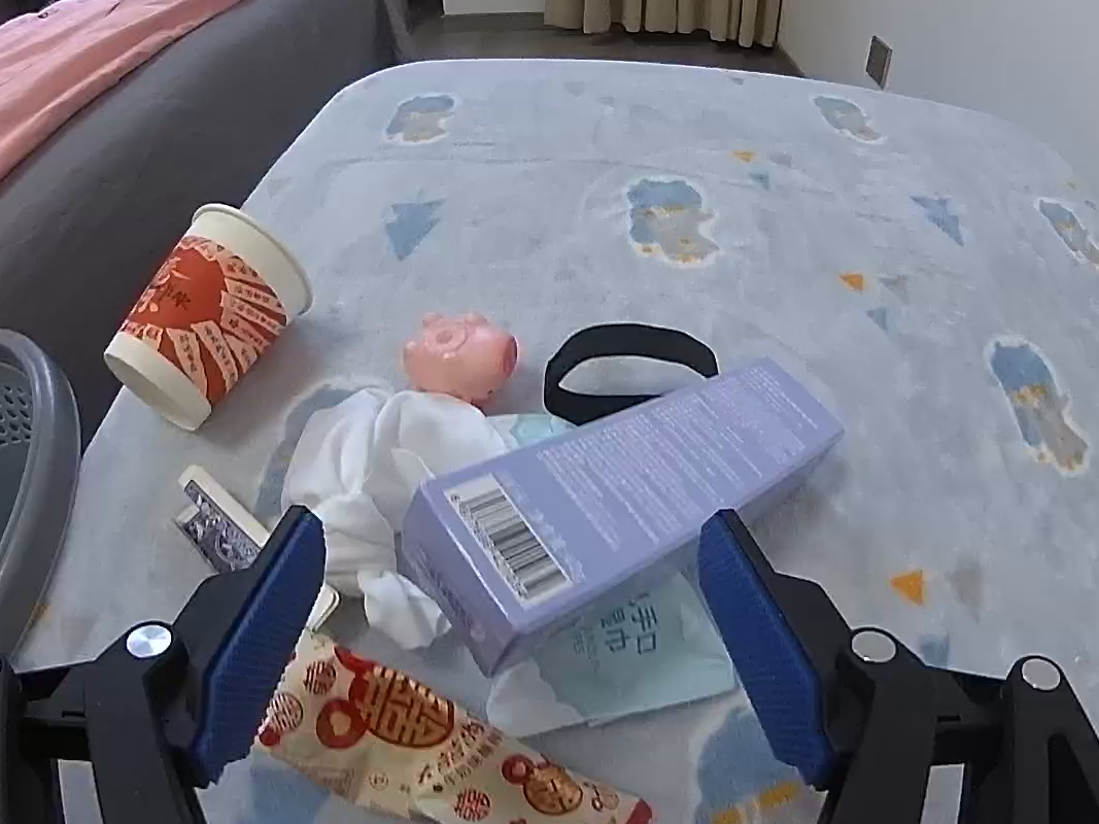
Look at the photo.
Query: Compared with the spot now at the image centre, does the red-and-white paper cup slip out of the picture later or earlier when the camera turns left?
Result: Later
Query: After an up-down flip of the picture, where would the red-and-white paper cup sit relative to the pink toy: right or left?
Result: Left
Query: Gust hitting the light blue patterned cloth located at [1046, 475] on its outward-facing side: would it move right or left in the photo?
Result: Left
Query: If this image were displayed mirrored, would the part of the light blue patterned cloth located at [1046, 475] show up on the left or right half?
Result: Left
